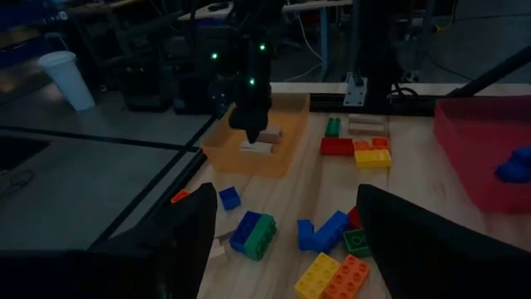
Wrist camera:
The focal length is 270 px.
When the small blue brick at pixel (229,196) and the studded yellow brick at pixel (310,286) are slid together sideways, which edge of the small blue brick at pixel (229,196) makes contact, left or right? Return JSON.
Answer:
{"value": "right"}
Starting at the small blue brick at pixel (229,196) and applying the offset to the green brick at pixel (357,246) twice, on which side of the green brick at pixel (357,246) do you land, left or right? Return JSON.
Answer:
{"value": "right"}
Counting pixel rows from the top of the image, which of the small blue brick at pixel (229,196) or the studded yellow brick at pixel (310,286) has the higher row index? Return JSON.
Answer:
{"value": "the studded yellow brick"}
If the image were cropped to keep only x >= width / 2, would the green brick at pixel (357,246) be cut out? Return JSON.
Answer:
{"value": "no"}
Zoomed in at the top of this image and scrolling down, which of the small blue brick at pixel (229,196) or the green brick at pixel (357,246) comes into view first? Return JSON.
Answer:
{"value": "the small blue brick"}
